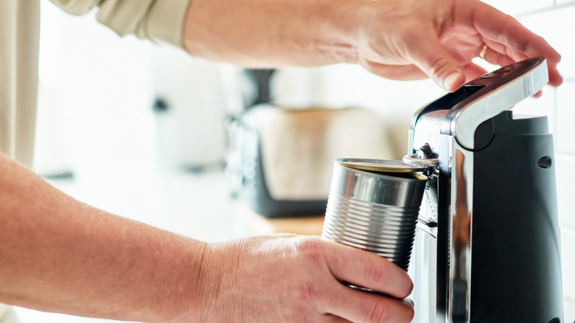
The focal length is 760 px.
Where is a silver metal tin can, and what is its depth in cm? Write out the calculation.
Location: (374, 207)
Edges: (349, 158), (407, 269)
Apparent span = √((407 - 349)² + (269 - 158)²) = 125 px
Real span ≈ 9.7 cm
Depth = focal length × real span / apparent span = 760 × 9.7 / 125 = 59.0 cm
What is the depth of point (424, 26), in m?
0.760
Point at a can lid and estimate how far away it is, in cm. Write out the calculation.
Location: (380, 165)
Edges: (334, 161), (427, 169)
Apparent span = √((427 - 334)² + (169 - 161)²) = 93 px
Real span ≈ 7.5 cm
Depth = focal length × real span / apparent span = 760 × 7.5 / 93 = 61.3 cm
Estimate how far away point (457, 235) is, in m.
0.614
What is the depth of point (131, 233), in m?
0.609
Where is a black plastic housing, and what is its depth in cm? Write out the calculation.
Location: (514, 224)
Edges: (509, 110), (517, 321)
Apparent span = √((517 - 509)² + (321 - 110)²) = 211 px
Real span ≈ 17.5 cm
Depth = focal length × real span / apparent span = 760 × 17.5 / 211 = 63.0 cm
